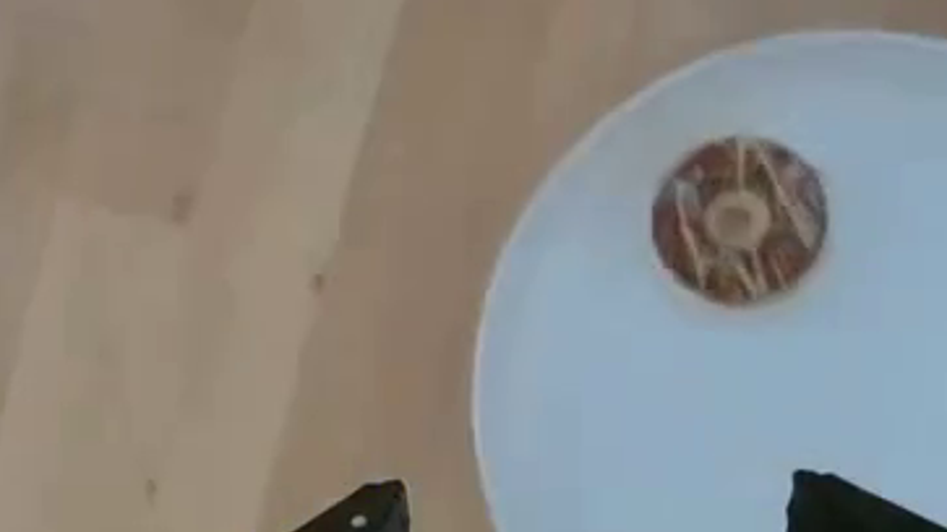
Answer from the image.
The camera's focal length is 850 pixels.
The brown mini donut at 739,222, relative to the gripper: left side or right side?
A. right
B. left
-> A.
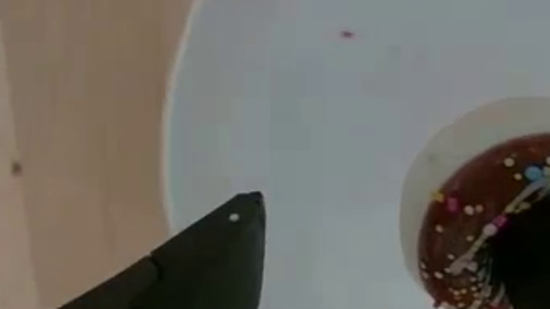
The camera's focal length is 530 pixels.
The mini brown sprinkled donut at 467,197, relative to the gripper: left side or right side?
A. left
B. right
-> B.
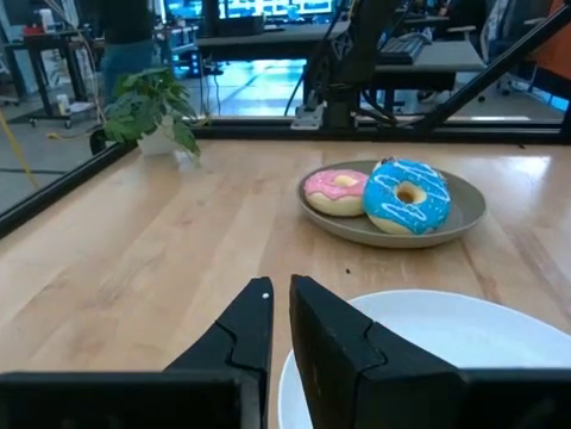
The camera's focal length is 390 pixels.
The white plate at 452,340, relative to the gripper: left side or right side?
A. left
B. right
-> B.
